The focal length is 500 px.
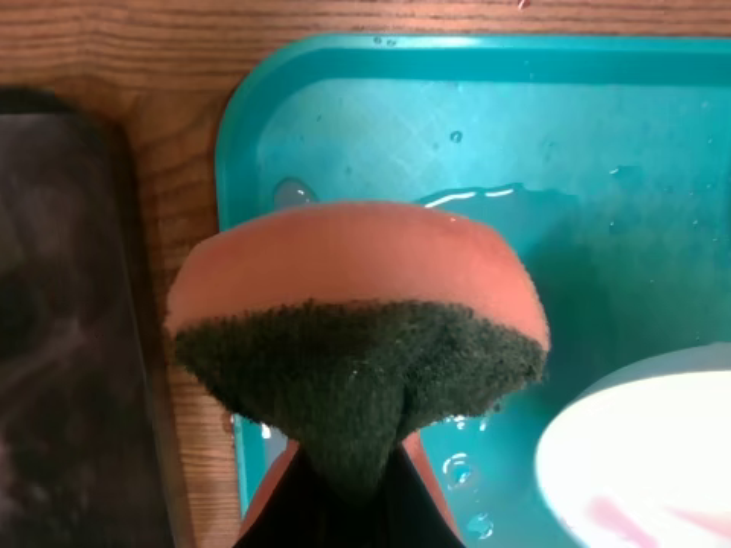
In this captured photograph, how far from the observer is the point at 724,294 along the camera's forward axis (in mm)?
246

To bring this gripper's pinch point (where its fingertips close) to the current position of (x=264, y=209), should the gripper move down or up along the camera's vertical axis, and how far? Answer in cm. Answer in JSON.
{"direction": "up", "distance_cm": 6.2}

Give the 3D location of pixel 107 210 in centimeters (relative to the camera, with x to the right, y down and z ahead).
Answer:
(-10.8, -2.7, 20.3)

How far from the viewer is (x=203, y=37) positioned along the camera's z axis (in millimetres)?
188

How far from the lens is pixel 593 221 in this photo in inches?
8.92

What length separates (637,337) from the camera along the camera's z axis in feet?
0.818

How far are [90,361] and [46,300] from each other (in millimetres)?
34

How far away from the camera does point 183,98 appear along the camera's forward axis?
19.5cm

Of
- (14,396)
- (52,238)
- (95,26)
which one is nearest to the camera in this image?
(95,26)

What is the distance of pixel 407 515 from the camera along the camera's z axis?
0.062 metres

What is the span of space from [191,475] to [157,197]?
0.480 ft

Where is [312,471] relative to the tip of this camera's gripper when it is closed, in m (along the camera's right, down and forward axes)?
(-0.004, -0.004, -0.022)

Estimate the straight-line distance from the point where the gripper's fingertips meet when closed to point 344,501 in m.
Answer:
0.024

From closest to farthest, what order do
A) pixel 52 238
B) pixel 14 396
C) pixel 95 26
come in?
pixel 95 26 < pixel 52 238 < pixel 14 396

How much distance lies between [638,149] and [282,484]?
0.215 metres

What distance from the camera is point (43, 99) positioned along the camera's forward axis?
0.188m

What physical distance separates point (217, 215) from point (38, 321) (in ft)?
0.313

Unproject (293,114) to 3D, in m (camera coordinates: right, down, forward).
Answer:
(-0.029, -0.064, 0.199)

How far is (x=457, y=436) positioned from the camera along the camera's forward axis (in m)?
0.259

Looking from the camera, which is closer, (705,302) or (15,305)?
(15,305)

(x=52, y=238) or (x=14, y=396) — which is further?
(x=14, y=396)

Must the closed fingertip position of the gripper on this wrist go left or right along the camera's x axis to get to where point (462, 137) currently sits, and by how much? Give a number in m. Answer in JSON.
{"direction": "right", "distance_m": 0.044}

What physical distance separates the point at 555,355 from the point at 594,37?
0.144 metres

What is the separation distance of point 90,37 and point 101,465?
198 mm

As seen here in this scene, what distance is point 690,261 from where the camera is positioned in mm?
238

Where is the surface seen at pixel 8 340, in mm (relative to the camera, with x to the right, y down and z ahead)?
(-162, 30, 217)
